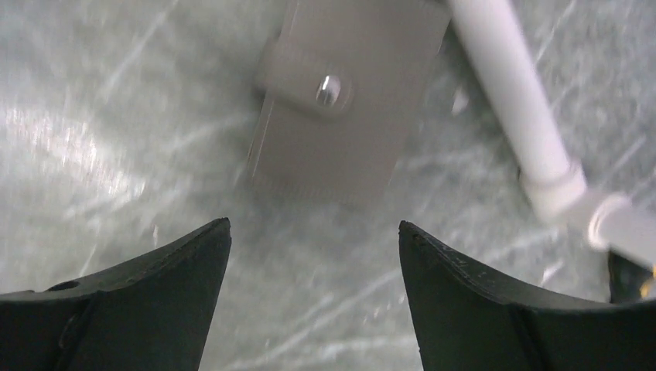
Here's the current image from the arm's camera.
The surface at x=37, y=226 lies at roughly 15 cm from the camera.
The surface at x=301, y=15 appears at a camera distance of 15 cm.
The distance between the lens and the surface at x=196, y=335 is 11 cm.
